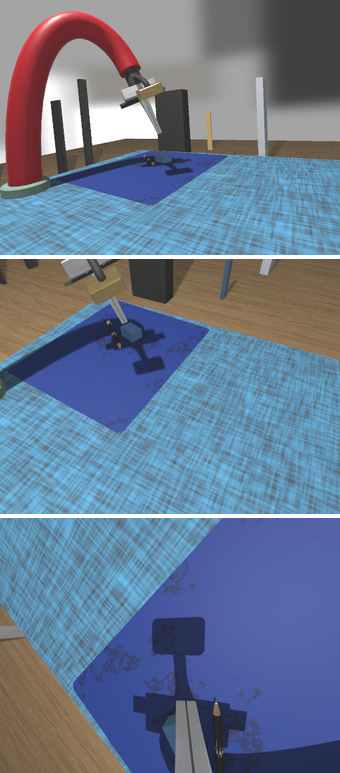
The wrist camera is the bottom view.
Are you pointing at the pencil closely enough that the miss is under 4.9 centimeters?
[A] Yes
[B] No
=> [B]
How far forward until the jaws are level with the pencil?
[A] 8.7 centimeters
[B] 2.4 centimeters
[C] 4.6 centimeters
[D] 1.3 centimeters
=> [C]
